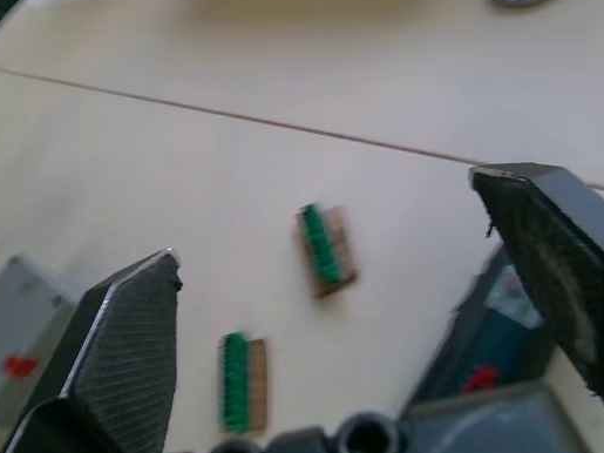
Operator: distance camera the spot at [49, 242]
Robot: Looks like 13.5 in.
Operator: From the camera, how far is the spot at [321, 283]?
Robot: I'd say 9.1 in.
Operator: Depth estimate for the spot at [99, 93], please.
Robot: Roughly 16.8 in from the viewpoint.
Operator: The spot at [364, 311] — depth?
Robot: Roughly 8.6 in from the viewpoint.
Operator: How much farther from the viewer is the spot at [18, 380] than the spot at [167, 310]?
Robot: Roughly 5.4 in.
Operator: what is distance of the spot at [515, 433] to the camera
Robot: About 1.8 in.
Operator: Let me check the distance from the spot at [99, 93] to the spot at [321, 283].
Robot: I'd say 12.7 in.
